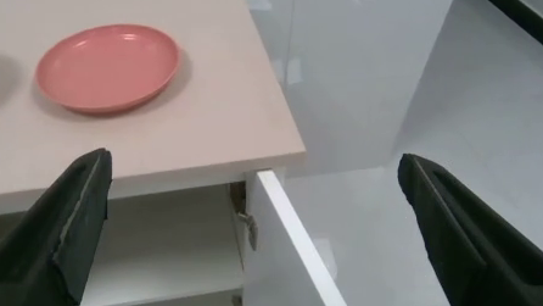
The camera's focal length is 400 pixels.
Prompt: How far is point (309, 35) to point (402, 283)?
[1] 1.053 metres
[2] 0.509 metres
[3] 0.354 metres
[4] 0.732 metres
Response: 4

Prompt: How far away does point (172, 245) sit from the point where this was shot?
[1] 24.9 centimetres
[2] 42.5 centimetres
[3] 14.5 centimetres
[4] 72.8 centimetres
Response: 4

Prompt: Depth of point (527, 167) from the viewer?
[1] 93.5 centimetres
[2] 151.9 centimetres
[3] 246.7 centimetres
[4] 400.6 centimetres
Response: 2

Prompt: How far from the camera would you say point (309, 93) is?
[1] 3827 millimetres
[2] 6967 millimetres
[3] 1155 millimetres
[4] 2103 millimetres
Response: 3

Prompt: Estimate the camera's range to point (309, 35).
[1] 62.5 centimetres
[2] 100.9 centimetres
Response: 2

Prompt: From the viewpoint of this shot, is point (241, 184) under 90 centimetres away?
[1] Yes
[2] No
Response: 1

